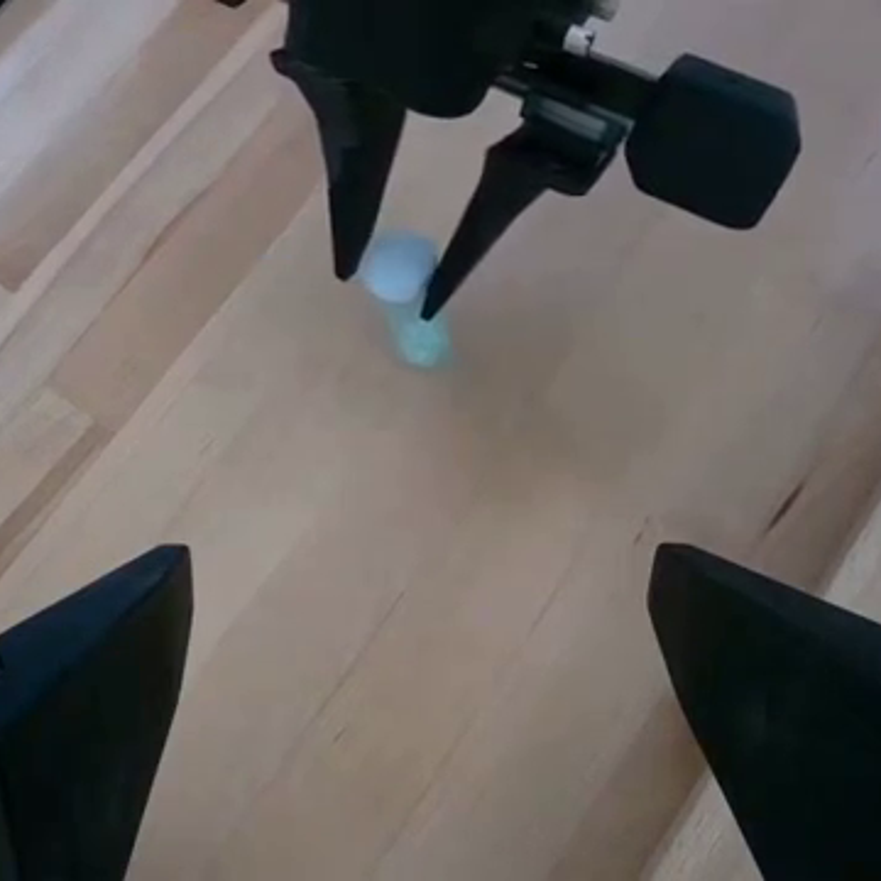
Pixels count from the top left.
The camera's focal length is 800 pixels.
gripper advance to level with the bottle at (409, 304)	18.7 centimeters
